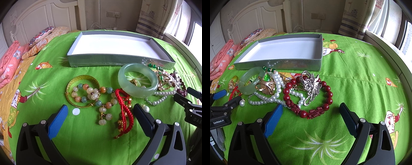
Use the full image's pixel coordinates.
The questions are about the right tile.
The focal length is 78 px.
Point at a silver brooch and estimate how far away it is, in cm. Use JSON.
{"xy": [312, 86], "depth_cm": 13.1}
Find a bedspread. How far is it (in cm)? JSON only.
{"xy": [355, 78], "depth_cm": 15.2}
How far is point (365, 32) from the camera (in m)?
0.369
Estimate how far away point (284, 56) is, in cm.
20.4
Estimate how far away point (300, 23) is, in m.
0.777
